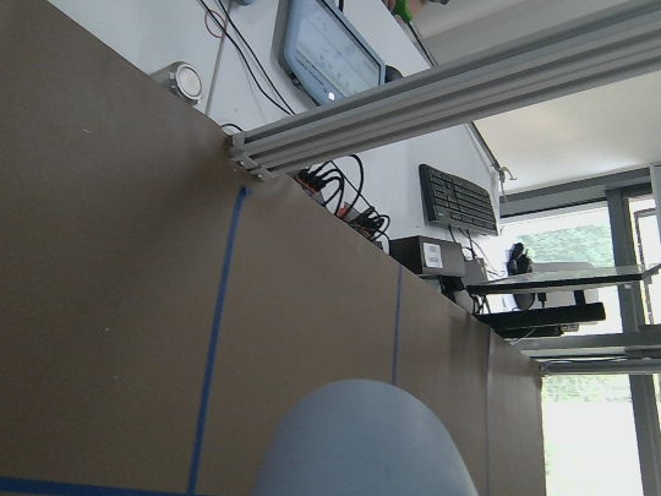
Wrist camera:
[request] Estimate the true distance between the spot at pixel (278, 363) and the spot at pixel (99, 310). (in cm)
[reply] 25.4 cm
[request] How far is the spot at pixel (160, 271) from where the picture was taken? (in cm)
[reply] 57.5 cm
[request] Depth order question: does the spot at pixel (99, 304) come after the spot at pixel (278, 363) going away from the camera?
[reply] no
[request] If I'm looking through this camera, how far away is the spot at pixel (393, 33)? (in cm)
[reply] 137.2 cm
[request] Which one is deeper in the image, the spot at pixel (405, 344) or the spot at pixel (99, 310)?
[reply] the spot at pixel (405, 344)
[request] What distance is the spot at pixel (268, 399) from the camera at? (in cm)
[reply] 67.9 cm
